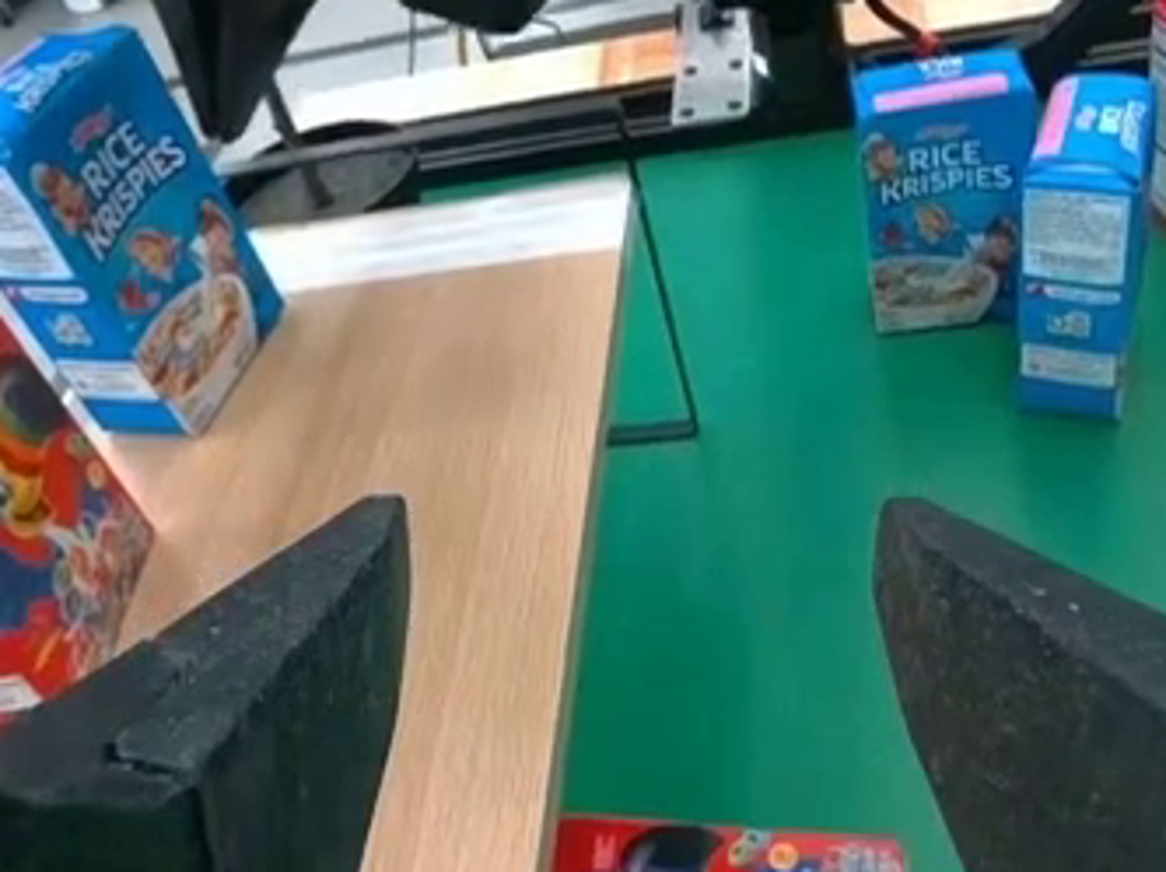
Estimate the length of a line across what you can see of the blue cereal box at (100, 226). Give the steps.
Physical size ≈ 13.0 cm
Opposite edges: (3, 68), (213, 411)
Apparent size = √((213 - 3)² + (411 - 68)²) = 402 px
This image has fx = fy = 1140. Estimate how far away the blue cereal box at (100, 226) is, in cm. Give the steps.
Distance = focal length · physical size / apparent size = 1140 · 13.0 / 402 = 36.9 cm
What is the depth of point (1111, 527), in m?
0.441
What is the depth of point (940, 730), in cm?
9.2
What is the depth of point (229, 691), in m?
0.068
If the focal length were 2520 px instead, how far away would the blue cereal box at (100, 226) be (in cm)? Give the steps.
Distance = focal length · physical size / apparent size = 2520 · 13.0 / 402 = 81.5 cm
